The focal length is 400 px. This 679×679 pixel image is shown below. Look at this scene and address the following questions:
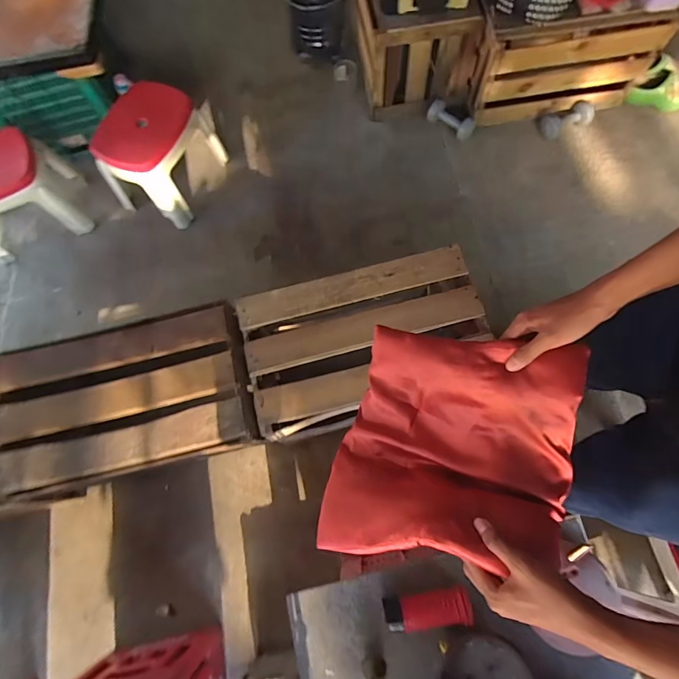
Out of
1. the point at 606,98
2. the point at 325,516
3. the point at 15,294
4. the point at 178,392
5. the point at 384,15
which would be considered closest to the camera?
the point at 325,516

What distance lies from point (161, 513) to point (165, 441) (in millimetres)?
456

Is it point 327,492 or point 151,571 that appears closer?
point 327,492

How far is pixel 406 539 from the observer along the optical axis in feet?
1.522

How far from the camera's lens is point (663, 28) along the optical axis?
1385mm

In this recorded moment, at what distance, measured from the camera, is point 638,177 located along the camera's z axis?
1.580 m

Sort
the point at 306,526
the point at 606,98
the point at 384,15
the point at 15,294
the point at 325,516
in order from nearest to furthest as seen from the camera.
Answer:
the point at 325,516, the point at 306,526, the point at 384,15, the point at 15,294, the point at 606,98

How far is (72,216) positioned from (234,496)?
112.5 centimetres

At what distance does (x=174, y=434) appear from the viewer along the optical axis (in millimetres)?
914

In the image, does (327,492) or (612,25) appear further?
(612,25)

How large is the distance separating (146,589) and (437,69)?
2.023m

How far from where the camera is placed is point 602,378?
704 millimetres

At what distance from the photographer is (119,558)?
1.181 metres

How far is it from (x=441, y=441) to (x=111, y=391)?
815 mm

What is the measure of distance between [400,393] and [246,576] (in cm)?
87.3

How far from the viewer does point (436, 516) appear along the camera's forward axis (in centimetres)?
45.4

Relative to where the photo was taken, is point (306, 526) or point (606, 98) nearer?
point (306, 526)

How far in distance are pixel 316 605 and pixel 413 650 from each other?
197mm

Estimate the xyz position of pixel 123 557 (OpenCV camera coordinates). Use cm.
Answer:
(-64.1, 64.8, 118.3)

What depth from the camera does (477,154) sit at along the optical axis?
156.3 cm

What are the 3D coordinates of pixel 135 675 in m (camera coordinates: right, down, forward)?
(-0.465, 0.763, 0.905)

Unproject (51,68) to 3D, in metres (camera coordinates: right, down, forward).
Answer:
(-0.870, -0.818, 1.202)

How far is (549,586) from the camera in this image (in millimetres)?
373
